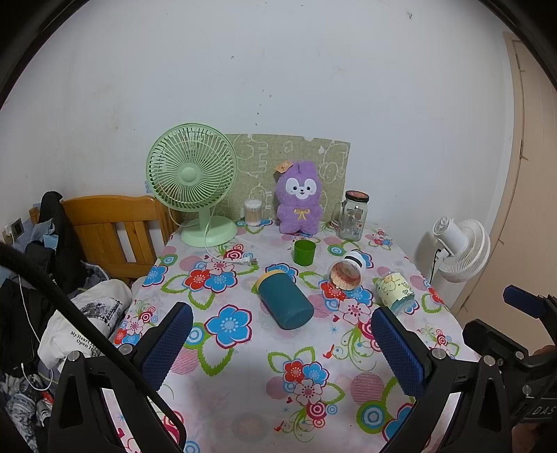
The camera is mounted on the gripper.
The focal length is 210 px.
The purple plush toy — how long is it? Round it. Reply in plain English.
The maximum extent of the purple plush toy is roughly 8 in.

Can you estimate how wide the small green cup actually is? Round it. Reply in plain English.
Side to side, the width of the small green cup is about 2 in.

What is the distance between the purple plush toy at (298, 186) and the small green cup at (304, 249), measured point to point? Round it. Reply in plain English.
From the purple plush toy at (298, 186) to the small green cup at (304, 249) it is 8 in.

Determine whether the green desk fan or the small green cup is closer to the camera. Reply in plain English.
For the green desk fan versus the small green cup, closer to the camera is the green desk fan.

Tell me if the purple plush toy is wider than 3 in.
yes

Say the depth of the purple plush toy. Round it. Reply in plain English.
The distance from the camera to the purple plush toy comes out to 24 in.

